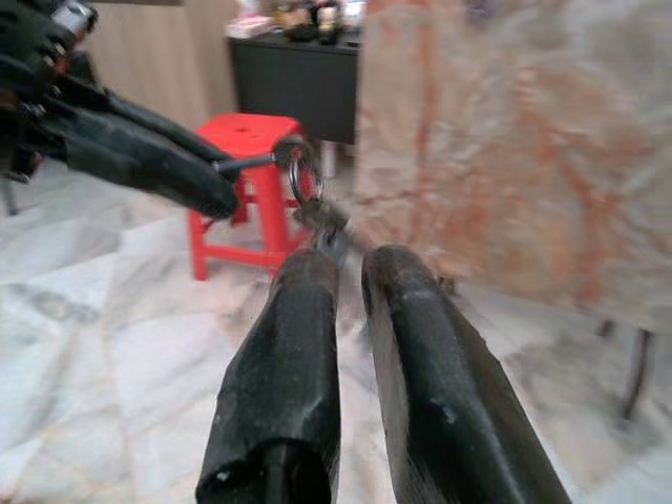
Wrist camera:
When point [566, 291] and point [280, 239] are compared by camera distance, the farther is point [280, 239].
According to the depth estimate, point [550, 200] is 82.6 cm from the camera.
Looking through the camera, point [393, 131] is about 89.2 cm away.
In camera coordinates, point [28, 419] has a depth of 96.1 cm.
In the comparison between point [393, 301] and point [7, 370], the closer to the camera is point [393, 301].
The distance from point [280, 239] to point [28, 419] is 72.7 cm.
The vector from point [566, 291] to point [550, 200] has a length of 20.9 cm.
